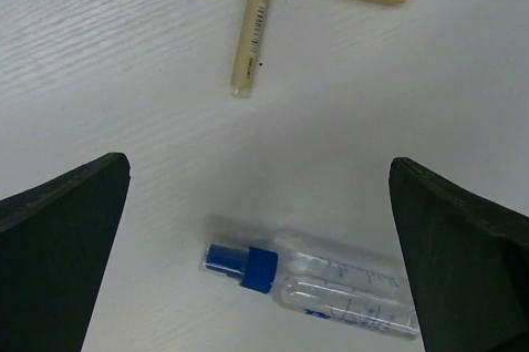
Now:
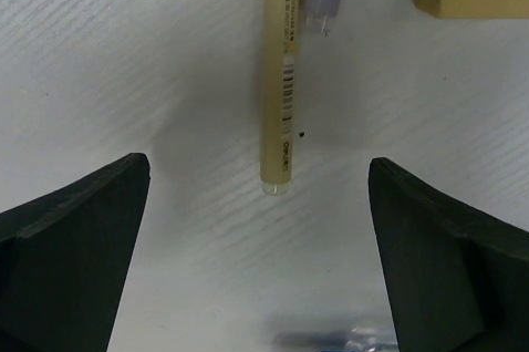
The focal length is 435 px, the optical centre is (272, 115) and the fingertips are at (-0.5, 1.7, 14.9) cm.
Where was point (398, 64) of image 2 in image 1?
[326, 27]
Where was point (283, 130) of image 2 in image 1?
[251, 48]
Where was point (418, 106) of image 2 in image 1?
[336, 57]
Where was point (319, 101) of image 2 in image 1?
[276, 40]
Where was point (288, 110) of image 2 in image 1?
[256, 36]
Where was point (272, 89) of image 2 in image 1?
[249, 19]
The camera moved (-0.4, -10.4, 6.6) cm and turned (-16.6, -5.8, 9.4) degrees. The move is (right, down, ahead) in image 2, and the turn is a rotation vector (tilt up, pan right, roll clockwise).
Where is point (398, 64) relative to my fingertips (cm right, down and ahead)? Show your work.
In image 1: (326, 27)
Lens distortion: small
Without the rotation = (326, 27) rotated by (16.6, 5.8, -9.4) degrees = (352, -132)
Shift in y = -132 - 64 = -196 px
Pixels from centre = -132 - 115 = -247 px
Depth = (focal length * move down - pixels from centre * move ahead) / shift = (435 * (-10.4) - (-247) * 6.6) / (-196) = (-4524 - (-1630.2)) / (-196) = -2893.8 / (-196) = 14.8 cm
Right of the camera = (x - centre x) * depth / focal length = (398 - 272) * 14.8 / 435 = 4.3 cm
Down from the camera = (y - centre y) * depth / focal length = (64 - 115) * 14.8 / 435 = -1.7 cm
From the fingertips = (right, down, depth) - fingertips = (4.3, -1.7, 14.8) - (-0.5, 1.7, 14.9) = (4.8, -3.4, -0.1) cm
Between the fingers? no
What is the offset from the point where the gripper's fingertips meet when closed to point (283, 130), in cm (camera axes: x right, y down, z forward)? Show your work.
In image 1: (251, 48)
Lens distortion: small
Without the rotation = (251, 48) rotated by (16.6, 5.8, -9.4) degrees = (273, -89)
Shift in y = -89 - 130 = -219 px
Pixels from centre = -89 - 115 = -204 px
Depth = (focal length * move down - pixels from centre * move ahead) / shift = (435 * (-10.4) - (-204) * 6.6) / (-219) = (-4524 - (-1346.4)) / (-219) = -3177.6 / (-219) = 14.5 cm
Right of the camera = (x - centre x) * depth / focal length = (283 - 272) * 14.5 / 435 = 0.4 cm
Down from the camera = (y - centre y) * depth / focal length = (130 - 115) * 14.5 / 435 = 0.5 cm
From the fingertips = (right, down, depth) - fingertips = (0.4, 0.5, 14.5) - (-0.5, 1.7, 14.9) = (0.9, -1.2, -0.4) cm
Between the fingers? maybe
